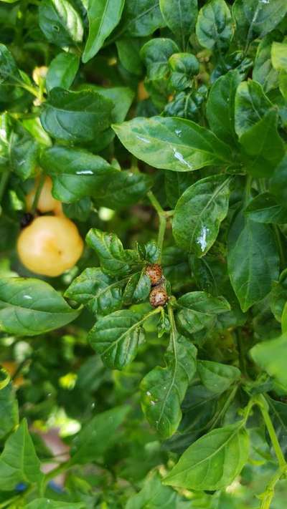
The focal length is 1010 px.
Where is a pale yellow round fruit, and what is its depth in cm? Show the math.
Position in the image: (49, 245)
Edge pixels: (18, 254), (80, 236)
Span in pixels = √((80 − 18)² + (254 − 236)²) = 65 px
Real span ≈ 2.9 cm
Depth = focal length × real span ÷ span in pixels = 1010 × 2.9 ÷ 65 = 45.1 cm
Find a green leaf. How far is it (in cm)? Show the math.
Position in the image: (171, 144)
Edge pixels: (114, 129), (230, 155)
Span in pixels = √((230 − 114)² + (155 − 129)²) = 119 px
Real span ≈ 4.4 cm
Depth = focal length × real span ÷ span in pixels = 1010 × 4.4 ÷ 119 = 37.3 cm
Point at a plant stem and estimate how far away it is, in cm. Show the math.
Position in the image: (161, 220)
Edge pixels: (151, 191), (160, 262)
Span in pixels = √((160 − 151)² + (262 − 191)²) = 72 px
Real span ≈ 3.0 cm
Depth = focal length × real span ÷ span in pixels = 1010 × 3.0 ÷ 72 = 42.1 cm
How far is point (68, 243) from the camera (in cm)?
45.2
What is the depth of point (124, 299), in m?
0.390
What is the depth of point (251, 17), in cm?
39.2
